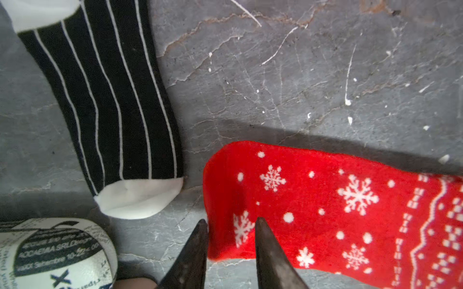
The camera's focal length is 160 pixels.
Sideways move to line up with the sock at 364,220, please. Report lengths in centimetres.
right by 9
